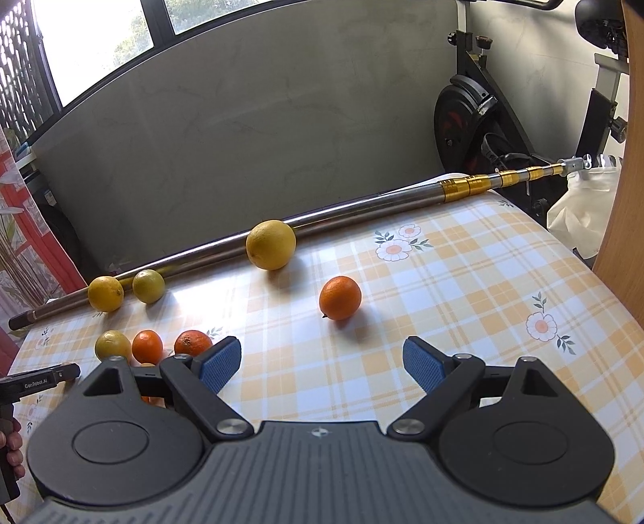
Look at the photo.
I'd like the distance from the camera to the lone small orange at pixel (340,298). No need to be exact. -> Around 253 millimeters.
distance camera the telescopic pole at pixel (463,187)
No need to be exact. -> Around 363 millimeters.
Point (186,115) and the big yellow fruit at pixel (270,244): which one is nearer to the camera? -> The big yellow fruit at pixel (270,244).
